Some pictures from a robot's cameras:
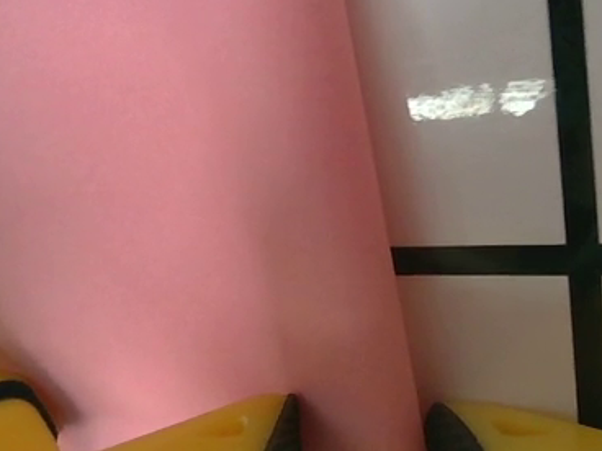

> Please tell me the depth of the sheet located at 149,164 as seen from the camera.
I'd estimate 3.9 inches.
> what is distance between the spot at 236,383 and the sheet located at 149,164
1.4 inches
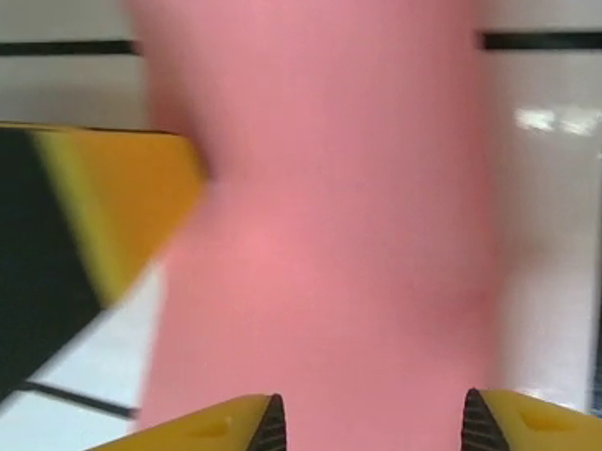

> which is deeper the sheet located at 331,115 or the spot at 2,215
The sheet located at 331,115, it's more distant.
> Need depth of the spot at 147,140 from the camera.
Somewhere near 5.4 inches.
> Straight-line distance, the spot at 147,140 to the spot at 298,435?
Looks like 3.1 inches.
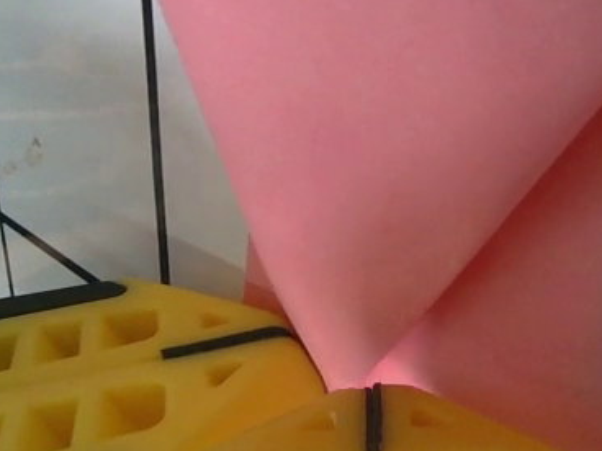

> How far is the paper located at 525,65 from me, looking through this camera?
2.9 inches or so.
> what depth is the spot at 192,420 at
Around 3.9 inches.
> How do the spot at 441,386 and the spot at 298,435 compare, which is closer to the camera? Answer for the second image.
Pretty sure it's the spot at 441,386.
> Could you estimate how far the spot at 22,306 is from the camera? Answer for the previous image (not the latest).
4.6 inches, roughly.
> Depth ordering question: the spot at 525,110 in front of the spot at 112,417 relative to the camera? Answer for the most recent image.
Yes
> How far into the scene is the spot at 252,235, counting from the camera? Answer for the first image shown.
Roughly 3.6 inches from the viewpoint.
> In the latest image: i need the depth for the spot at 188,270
About 5.8 inches from the camera.
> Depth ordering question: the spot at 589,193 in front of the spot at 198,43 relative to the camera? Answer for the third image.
Yes
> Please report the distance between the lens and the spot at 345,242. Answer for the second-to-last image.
Depth: 5.7 inches.
